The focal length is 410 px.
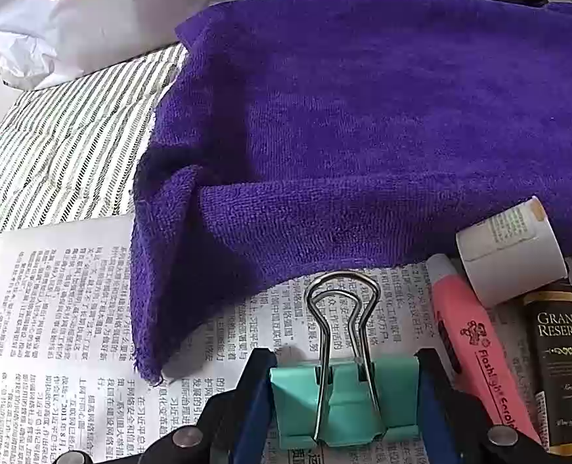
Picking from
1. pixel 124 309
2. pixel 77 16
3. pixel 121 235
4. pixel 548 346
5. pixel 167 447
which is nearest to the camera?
pixel 167 447

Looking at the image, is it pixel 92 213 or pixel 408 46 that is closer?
pixel 92 213

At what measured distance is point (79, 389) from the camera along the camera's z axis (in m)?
0.125

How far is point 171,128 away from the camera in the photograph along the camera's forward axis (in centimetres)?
15.4

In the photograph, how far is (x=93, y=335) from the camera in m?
0.139

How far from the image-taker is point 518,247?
0.110 metres

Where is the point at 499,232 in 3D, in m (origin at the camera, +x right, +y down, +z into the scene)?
(0.067, -0.001, 0.115)

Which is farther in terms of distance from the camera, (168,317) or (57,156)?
(57,156)

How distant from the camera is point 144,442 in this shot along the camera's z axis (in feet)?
0.371

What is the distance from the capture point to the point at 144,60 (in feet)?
0.982

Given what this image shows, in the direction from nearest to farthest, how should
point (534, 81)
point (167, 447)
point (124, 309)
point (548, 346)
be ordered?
point (167, 447) → point (548, 346) → point (124, 309) → point (534, 81)

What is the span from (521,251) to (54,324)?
0.572 ft

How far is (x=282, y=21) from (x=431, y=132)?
14.1cm

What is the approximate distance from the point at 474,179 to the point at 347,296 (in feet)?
0.196

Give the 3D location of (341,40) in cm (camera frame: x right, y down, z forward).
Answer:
(3.5, -13.5, 25.9)

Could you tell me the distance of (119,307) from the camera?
146 mm

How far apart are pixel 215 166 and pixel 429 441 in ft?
0.406

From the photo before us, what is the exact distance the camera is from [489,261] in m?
0.114

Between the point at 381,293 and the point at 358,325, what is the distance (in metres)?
0.015

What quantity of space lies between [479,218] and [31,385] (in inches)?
7.03

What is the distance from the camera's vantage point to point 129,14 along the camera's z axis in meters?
0.257

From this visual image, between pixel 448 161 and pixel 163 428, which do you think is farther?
pixel 448 161

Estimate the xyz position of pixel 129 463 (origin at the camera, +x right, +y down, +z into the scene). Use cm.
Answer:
(-3.5, 4.8, 7.1)
